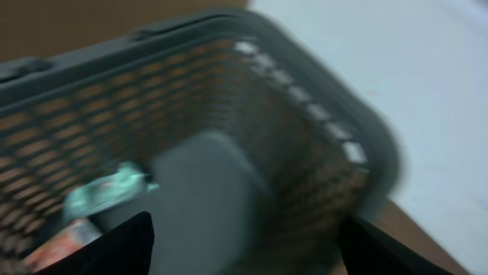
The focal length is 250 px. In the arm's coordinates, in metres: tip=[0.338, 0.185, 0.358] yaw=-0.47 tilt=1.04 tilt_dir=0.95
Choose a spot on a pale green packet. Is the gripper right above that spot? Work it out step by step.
Pale green packet: pixel (119, 187)
Spot straight below the gripper: below the image
Gap right in the image ≈ -0.120 m
Gap up in the image ≈ 0.113 m
Image right, in the arm's axes = (cos(yaw), sin(yaw)) = (cos(-0.47), sin(-0.47)) = (0.892, -0.453)
Image up, in the arm's axes = (-sin(yaw), cos(yaw)) = (0.453, 0.892)
Move = gap right · image right + gap up · image up = -0.120 · (0.892, -0.453) + 0.113 · (0.453, 0.892) = (-0.056, 0.155) m
New position = tip + move = (0.338, 0.185) + (-0.056, 0.155) = (0.282, 0.340) m
Length of the move = √((-0.056)² + 0.155²) = 0.165 m
Lined up (within 0.02 m)? 0.165 ≥ 0.02, so no
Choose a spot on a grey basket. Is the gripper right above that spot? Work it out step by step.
Grey basket: pixel (105, 103)
Spot straight below the gripper: below the image
Gap right in the image ≈ -0.128 m
Gap up in the image ≈ 0.165 m
Image right, in the arm's axes = (cos(yaw), sin(yaw)) = (cos(-0.47), sin(-0.47)) = (0.892, -0.453)
Image up, in the arm's axes = (-sin(yaw), cos(yaw)) = (0.453, 0.892)
Move = gap right · image right + gap up · image up = -0.128 · (0.892, -0.453) + 0.165 · (0.453, 0.892) = (-0.039, 0.205) m
New position = tip + move = (0.338, 0.185) + (-0.039, 0.205) = (0.299, 0.390) m
Length of the move = √((-0.039)² + 0.205²) = 0.209 m
Lined up (within 0.02 m)? 0.209 ≥ 0.02, so no
